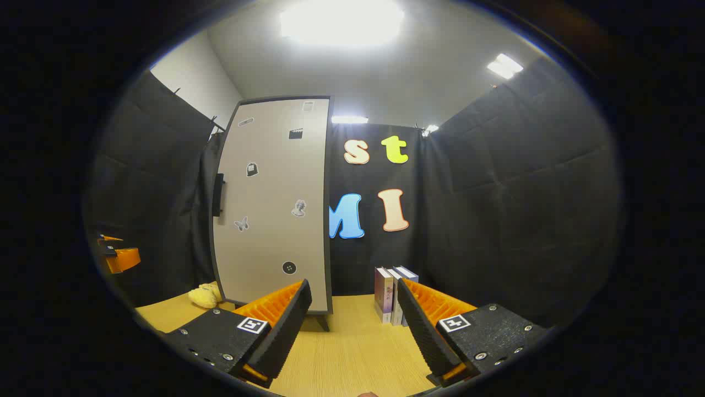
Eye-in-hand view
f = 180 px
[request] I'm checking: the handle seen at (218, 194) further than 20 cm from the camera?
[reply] Yes
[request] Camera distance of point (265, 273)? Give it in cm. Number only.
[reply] 44.3
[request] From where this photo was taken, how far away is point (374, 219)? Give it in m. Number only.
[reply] 1.183
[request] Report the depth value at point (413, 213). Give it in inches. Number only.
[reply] 43.7
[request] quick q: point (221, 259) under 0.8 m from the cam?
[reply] Yes
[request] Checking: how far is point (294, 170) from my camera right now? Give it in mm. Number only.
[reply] 494
